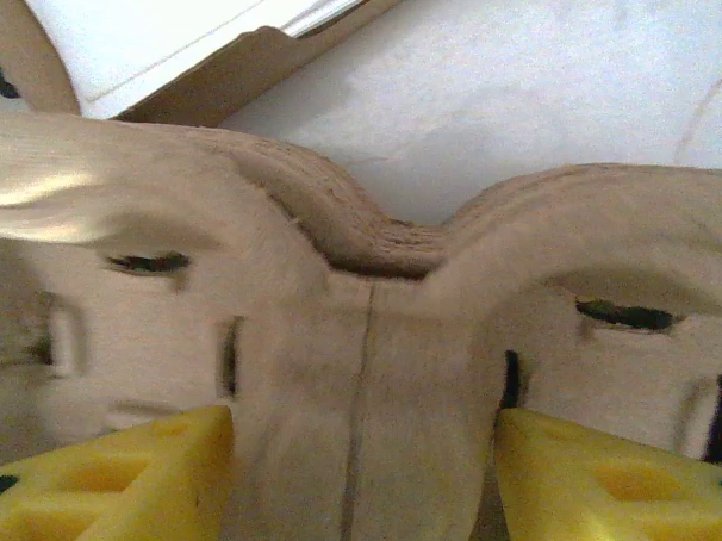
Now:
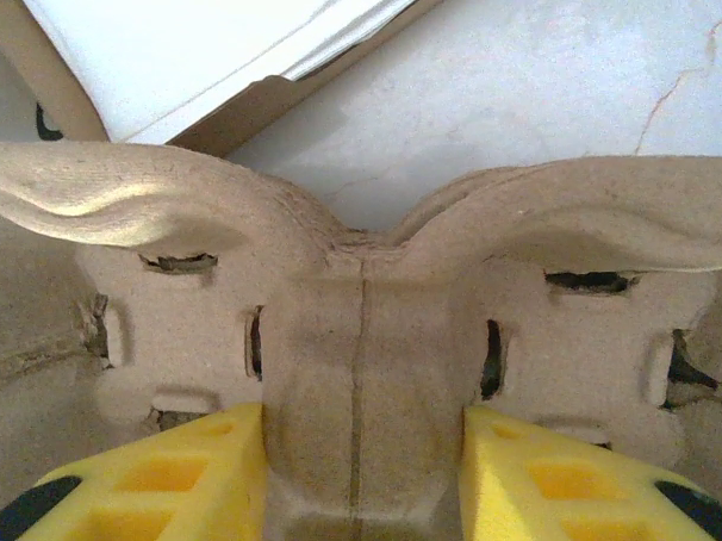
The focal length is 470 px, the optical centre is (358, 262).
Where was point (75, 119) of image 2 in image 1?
[37, 73]
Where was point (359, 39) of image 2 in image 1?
out of view
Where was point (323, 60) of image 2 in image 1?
[330, 14]
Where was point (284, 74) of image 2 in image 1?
[284, 28]
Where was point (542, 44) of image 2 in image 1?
[581, 13]
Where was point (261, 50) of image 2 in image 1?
out of view
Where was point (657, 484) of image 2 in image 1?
on the gripper
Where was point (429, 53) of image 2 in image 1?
[451, 16]
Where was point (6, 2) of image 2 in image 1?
out of view
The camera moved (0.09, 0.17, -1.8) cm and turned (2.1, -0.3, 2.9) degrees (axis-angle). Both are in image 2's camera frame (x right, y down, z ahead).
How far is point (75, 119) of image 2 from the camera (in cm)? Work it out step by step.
Match in image 1: (37, 73)
Lens distortion: small
With the camera's turn undone = (37, 73) rotated by (-2.1, 0.3, -2.9) degrees = (36, 109)
Disparity in x = 36 - 75 = -39 px
Pixels from centre = 36 - 358 = -322 px
Depth = (focal length * move right - pixels from centre * move ahead) / disparity = (470 * 0.09 - (-322) * (-1.8)) / (-39) = (42.3 - 579.6) / (-39) = -537.3 / (-39) = 13.8 cm
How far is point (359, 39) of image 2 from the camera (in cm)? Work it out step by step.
Match in image 1: out of view, so can't triangulate
Depth by eye ~ 14.4 cm
